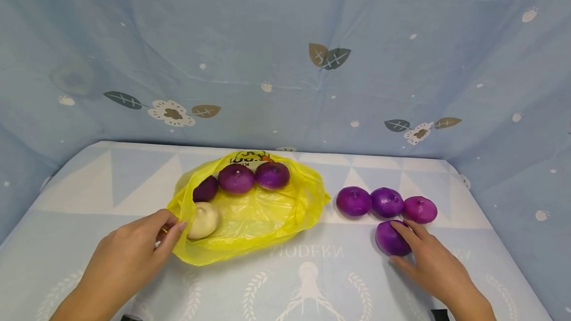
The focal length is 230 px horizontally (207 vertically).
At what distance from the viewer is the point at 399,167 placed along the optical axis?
66.3 centimetres

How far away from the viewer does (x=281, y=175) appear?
530 mm

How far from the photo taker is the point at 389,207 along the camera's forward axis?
0.514 m

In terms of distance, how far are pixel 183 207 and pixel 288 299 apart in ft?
0.835

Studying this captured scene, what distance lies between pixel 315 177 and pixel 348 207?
0.375 ft

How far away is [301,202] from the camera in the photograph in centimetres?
51.9

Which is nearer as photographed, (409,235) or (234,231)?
(409,235)

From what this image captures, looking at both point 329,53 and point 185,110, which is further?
point 185,110

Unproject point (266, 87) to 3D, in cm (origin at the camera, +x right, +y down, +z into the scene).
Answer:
(-3.8, -16.3, 47.4)

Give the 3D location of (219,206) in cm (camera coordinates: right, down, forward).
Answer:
(-14.1, 11.0, 51.0)

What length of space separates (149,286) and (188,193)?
188 mm

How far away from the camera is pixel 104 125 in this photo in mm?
575

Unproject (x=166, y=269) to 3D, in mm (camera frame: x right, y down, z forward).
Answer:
(-210, 215, 427)

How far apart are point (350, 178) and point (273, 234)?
10.48 inches

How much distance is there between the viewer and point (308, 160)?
0.622 meters

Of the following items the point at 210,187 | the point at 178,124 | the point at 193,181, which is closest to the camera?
the point at 193,181

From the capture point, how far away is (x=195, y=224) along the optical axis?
0.433 meters

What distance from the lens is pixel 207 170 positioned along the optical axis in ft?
1.333

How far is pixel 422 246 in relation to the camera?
0.396 metres

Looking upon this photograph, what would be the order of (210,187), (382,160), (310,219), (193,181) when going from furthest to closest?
(382,160) > (210,187) > (310,219) > (193,181)

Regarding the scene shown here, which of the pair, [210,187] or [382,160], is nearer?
[210,187]

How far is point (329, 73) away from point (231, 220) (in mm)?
388

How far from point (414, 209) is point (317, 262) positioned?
26.1cm
